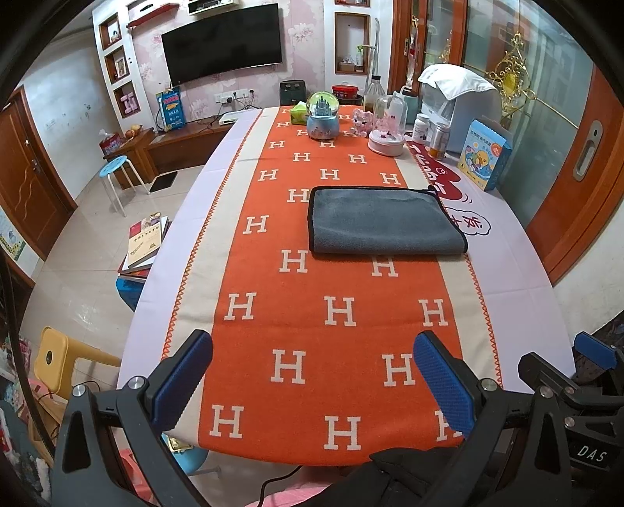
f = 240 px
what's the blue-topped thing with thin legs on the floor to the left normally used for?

It's a stool, used for sitting on.

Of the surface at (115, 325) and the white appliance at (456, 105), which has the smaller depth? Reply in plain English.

For the surface at (115, 325) versus the white appliance at (456, 105), closer to the camera is the white appliance at (456, 105).

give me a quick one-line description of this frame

A wrist or hand-held gripper camera looks over a table with an orange H-patterned runner and a folded grey cloth, with household items at the far end and a living room behind.

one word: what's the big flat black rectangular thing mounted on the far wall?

Television

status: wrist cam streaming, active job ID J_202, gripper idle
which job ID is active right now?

J_202

